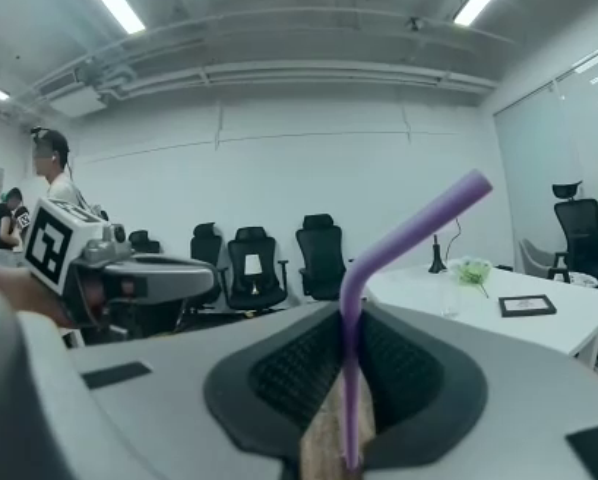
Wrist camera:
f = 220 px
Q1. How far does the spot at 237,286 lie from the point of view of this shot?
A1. Approx. 243 centimetres

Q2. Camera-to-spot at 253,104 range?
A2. Approx. 263 centimetres

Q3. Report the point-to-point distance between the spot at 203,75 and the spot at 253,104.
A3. Approx. 75 centimetres

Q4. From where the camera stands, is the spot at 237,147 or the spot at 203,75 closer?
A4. The spot at 203,75

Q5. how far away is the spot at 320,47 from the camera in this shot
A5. Approx. 228 centimetres

